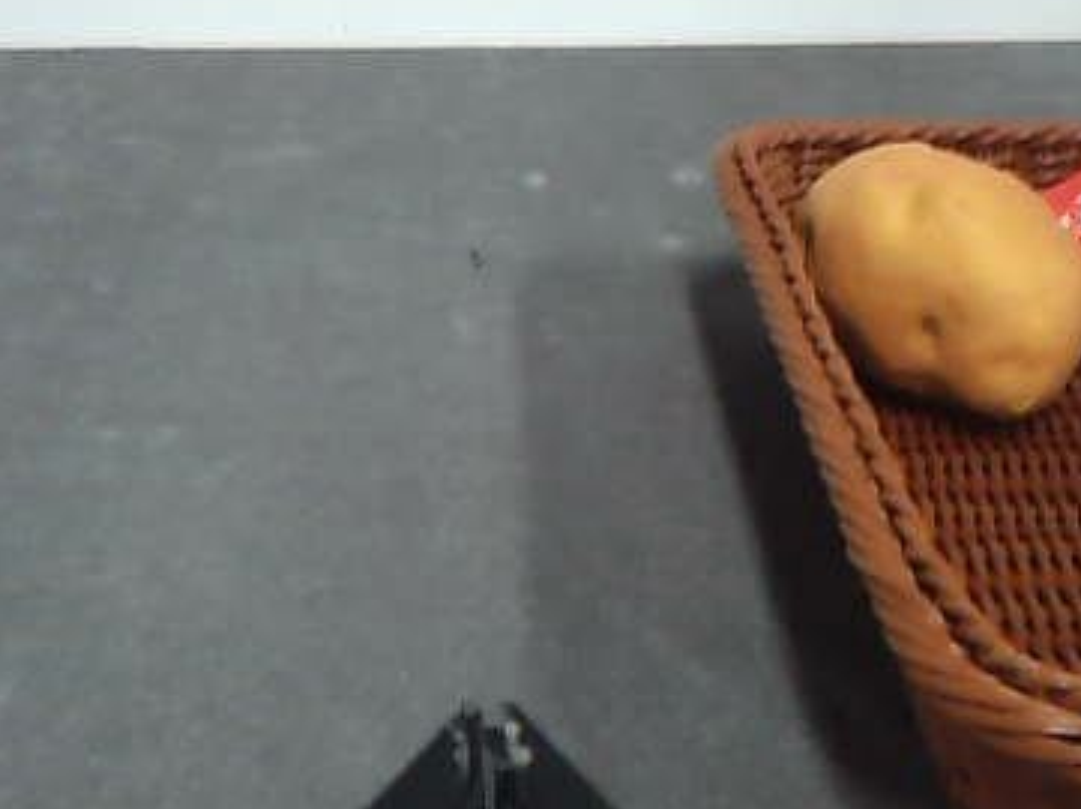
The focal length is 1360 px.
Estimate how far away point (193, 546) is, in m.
0.35
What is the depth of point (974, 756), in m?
0.24
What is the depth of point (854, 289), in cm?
37.4
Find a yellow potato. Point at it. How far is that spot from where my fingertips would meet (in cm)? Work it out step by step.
Where the fingertips would meet: at (488, 756), depth ≈ 13.3 cm
Yellow potato: at (956, 286), depth ≈ 35.6 cm
Ahead = object depth - fingertip depth = 35.6 - 13.3 = 22.3 cm
Right of the fingertips ≈ 12.2 cm
Down from the fingertips ≈ -7.8 cm
Total distance = √(ahead² + right² + down²) = √(22.3² + 12.2² + (-7.8)²) = 26.6 cm
